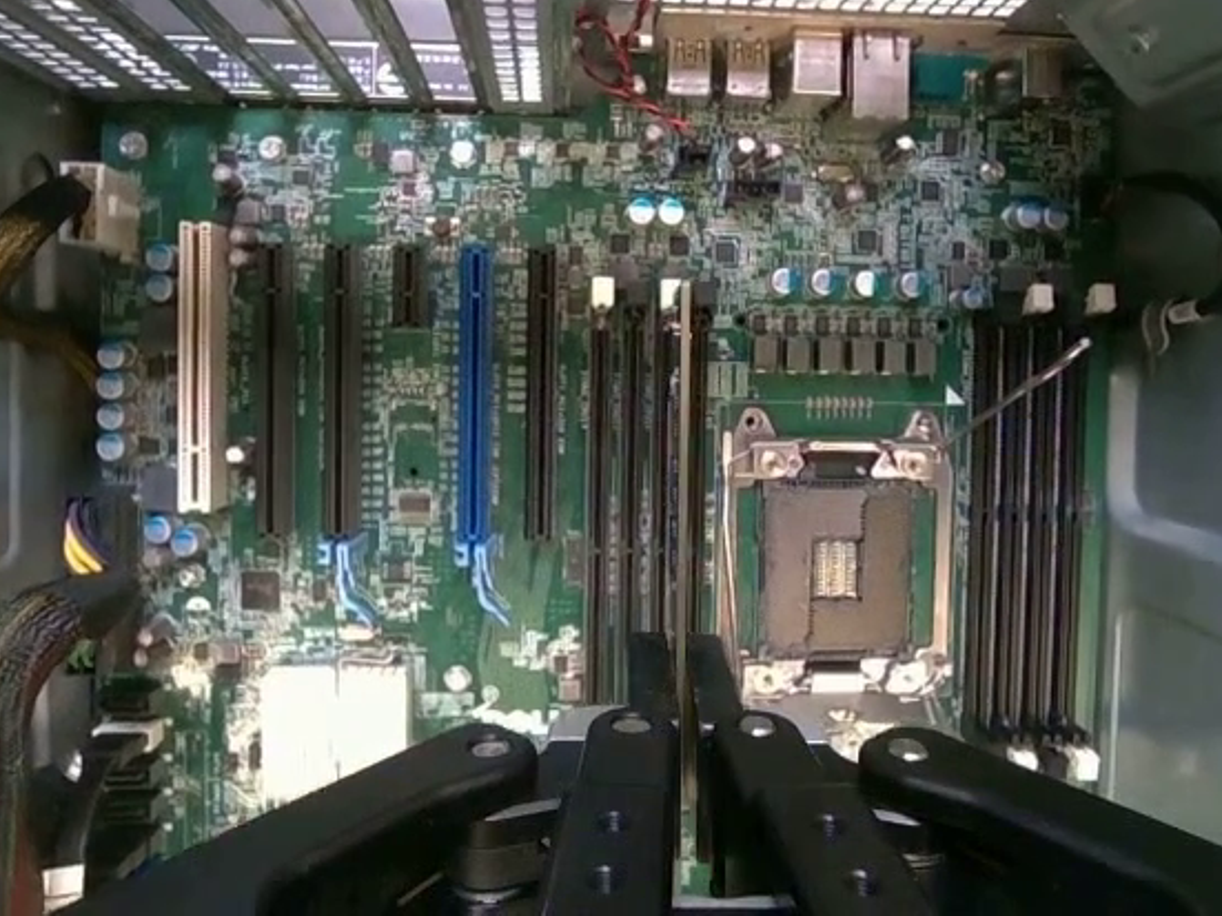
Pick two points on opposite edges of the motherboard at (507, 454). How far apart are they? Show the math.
Physical size ≈ 32.0 cm
Edges: (104, 480), (1102, 416)
Size in pixels = √((1102 − 104)² + (480 − 416)²) = 1000 px
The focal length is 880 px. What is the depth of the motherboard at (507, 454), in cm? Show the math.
Depth = focal length × physical size / size in pixels = 880 × 32.0 / 1000 = 28.2 cm
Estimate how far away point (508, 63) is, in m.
0.227
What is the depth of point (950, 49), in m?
0.264
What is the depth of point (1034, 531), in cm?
28.2
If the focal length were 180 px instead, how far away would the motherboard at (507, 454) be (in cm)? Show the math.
Depth = focal length × physical size / size in pixels = 180 × 32.0 / 1000 = 5.8 cm
